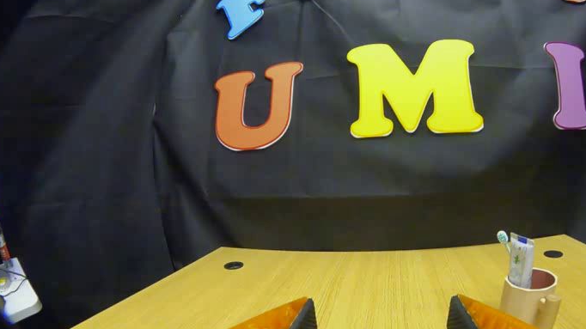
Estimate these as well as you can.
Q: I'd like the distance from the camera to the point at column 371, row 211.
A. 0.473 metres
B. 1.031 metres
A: A
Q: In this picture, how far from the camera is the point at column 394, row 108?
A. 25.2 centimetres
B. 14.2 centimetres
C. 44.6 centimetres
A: C
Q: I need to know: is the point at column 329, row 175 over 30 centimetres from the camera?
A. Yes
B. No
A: A
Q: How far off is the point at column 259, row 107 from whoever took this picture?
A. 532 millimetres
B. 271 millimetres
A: A
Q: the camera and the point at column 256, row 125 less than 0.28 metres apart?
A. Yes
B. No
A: B
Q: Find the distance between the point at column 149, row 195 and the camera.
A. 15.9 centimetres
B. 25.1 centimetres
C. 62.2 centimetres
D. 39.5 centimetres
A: C
